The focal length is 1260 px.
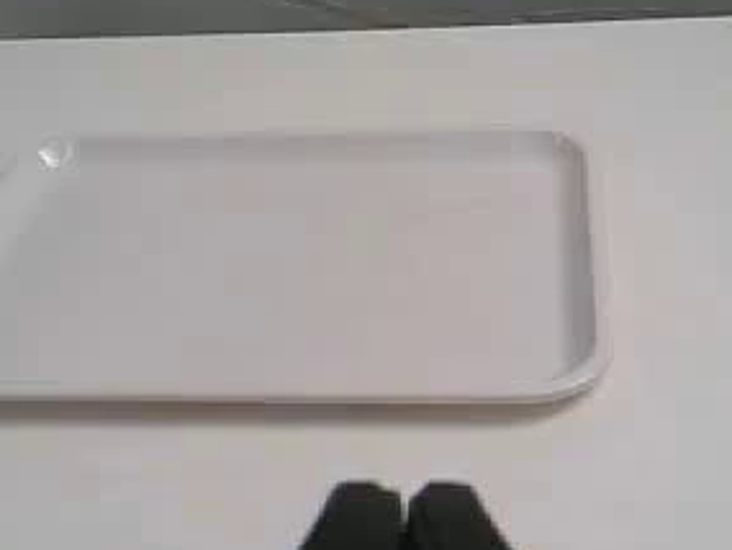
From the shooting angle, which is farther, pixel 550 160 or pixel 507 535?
pixel 550 160

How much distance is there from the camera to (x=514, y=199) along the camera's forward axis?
1.763 feet

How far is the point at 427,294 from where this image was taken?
0.479 metres

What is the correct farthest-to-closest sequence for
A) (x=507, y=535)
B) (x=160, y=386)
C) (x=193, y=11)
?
(x=193, y=11), (x=160, y=386), (x=507, y=535)

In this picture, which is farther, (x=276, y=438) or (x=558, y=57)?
(x=558, y=57)

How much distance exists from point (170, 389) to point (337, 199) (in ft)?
0.482

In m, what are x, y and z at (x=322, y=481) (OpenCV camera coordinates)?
(-0.014, 0.065, 0.394)

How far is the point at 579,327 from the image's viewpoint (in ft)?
1.482

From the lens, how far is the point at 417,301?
1.561ft

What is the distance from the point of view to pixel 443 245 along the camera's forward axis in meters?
0.508

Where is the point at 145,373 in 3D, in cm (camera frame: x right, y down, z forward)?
(-7.8, 3.5, 44.7)

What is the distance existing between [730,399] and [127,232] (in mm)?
255

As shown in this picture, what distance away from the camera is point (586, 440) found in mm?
403

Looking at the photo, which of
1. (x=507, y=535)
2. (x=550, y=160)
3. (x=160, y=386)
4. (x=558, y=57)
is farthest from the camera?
(x=558, y=57)

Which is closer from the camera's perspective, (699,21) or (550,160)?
(550,160)

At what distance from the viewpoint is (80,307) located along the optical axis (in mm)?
486

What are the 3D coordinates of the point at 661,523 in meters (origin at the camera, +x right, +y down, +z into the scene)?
(0.087, 0.073, 0.370)

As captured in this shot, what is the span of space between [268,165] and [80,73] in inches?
6.42

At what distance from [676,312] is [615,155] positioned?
0.413ft

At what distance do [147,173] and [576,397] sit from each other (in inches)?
9.67

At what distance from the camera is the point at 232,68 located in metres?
0.677

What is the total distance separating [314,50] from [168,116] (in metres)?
0.105

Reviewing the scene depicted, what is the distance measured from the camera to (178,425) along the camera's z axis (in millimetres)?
421
